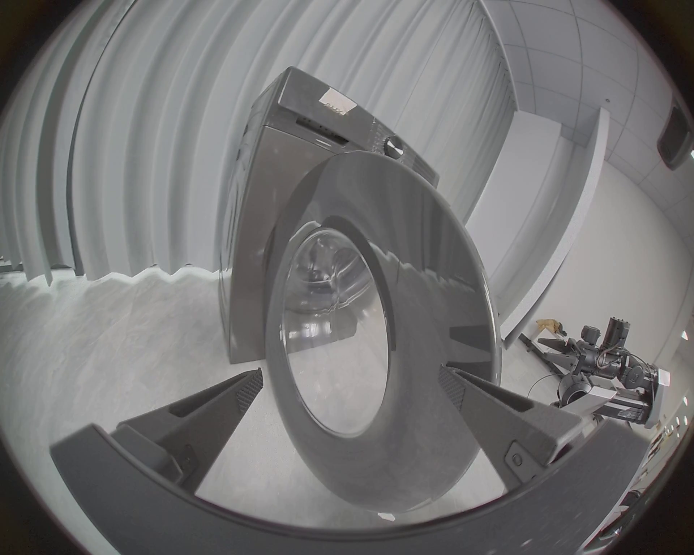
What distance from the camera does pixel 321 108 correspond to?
0.275m

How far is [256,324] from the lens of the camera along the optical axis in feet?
1.698

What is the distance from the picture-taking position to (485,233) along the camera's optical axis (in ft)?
7.113

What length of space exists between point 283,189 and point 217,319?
2.171ft

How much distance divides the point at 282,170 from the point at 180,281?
2.859 feet

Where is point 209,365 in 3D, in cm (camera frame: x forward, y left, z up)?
(53.2, 47.9, -30.9)

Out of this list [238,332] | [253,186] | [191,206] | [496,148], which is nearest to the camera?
[253,186]

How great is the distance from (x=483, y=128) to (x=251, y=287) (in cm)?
249.7

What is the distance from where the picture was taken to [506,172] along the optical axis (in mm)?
1824

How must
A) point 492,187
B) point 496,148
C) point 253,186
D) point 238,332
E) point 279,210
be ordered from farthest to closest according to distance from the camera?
point 492,187 → point 496,148 → point 238,332 → point 279,210 → point 253,186

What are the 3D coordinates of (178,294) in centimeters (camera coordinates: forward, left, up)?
(69.7, 78.6, -8.2)

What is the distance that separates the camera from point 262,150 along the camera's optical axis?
0.921 ft

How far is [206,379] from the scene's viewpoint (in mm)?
485

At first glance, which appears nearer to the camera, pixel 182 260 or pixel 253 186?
pixel 253 186

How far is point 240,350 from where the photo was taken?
54.2 centimetres

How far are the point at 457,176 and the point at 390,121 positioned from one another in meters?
1.097

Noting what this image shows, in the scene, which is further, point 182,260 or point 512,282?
point 512,282

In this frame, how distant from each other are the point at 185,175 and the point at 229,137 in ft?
0.812

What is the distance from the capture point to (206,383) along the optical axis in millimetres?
474

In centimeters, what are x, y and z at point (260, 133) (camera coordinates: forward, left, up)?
(26.5, 15.2, 25.5)

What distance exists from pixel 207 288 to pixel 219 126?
2.428ft

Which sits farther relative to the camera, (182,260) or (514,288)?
(514,288)

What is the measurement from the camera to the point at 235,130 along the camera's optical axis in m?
0.559
